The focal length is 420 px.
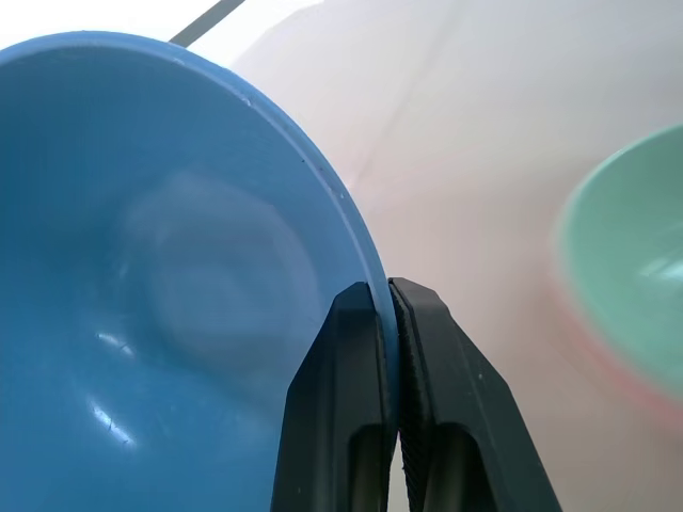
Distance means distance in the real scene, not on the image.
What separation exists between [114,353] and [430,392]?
0.410ft

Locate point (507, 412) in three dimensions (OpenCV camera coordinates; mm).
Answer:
(25, 23, 63)

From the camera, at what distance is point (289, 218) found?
11.5cm

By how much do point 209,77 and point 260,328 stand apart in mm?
78

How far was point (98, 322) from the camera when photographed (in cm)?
14.6

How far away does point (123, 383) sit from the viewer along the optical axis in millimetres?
145

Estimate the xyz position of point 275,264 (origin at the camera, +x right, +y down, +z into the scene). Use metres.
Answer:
(-0.019, 0.002, 0.125)

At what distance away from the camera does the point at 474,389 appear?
64mm

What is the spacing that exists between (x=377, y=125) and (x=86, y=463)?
35.1 cm

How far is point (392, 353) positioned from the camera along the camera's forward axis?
0.08 meters

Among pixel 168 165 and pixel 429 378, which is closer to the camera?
pixel 429 378

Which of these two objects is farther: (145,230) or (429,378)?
(145,230)

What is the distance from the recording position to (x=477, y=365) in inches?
2.66

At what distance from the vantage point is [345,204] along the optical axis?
0.08m

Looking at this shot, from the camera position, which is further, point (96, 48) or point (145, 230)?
point (145, 230)

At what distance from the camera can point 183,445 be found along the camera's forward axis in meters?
0.14

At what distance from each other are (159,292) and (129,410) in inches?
1.66

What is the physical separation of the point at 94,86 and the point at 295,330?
0.260 ft

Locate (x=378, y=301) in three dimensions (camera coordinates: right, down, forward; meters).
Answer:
(0.007, 0.008, 0.078)

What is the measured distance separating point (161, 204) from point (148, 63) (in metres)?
0.06

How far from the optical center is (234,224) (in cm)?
12.5
